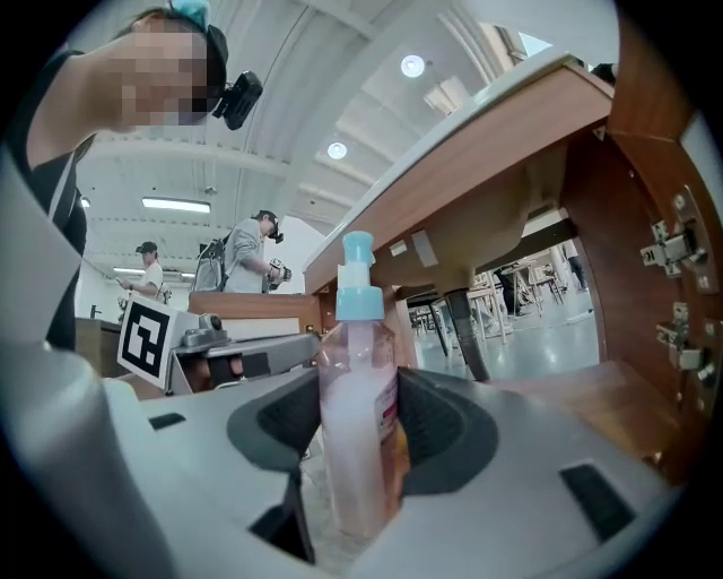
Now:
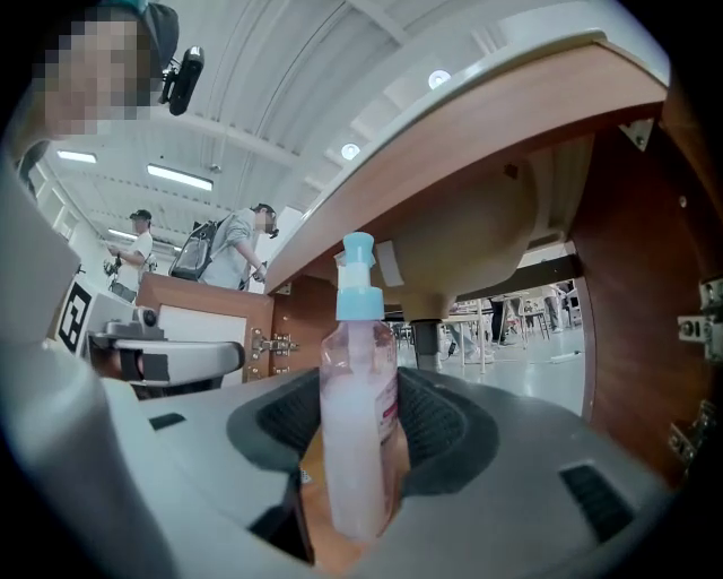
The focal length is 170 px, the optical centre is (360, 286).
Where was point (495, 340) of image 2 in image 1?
[510, 313]
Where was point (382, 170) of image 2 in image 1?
[424, 181]
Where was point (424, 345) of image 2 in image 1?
[459, 310]
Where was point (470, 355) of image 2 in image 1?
[489, 329]
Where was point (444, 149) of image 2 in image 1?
[470, 168]
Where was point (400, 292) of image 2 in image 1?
[435, 270]
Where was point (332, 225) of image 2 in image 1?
[387, 224]
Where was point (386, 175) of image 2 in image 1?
[430, 185]
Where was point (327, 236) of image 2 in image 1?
[383, 233]
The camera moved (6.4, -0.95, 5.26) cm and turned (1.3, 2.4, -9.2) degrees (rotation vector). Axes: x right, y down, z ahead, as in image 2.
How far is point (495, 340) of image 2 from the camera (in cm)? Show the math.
Same point in image 1: (510, 313)
Lens distortion: too large to triangulate
Depth by eye ≈ 207.0 cm
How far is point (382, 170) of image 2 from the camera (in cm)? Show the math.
Same point in image 1: (424, 181)
Lens distortion: too large to triangulate
Depth by eye ≈ 11.6 cm
